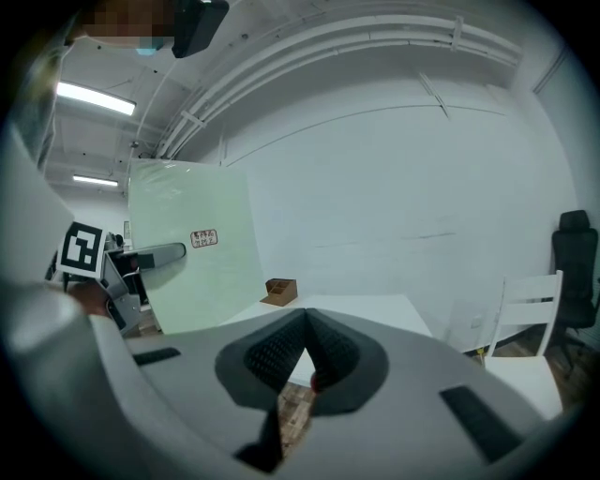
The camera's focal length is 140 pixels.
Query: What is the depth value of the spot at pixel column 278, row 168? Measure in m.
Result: 1.216 meters.
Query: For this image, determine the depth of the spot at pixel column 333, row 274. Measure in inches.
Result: 40.2 inches.
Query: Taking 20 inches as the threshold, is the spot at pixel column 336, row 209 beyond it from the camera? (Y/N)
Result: Y.
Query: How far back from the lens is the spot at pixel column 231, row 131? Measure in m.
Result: 1.552 meters.
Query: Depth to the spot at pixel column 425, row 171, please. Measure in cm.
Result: 74.4 centimeters.
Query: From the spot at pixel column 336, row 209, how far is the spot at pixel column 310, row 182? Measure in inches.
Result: 12.1 inches.
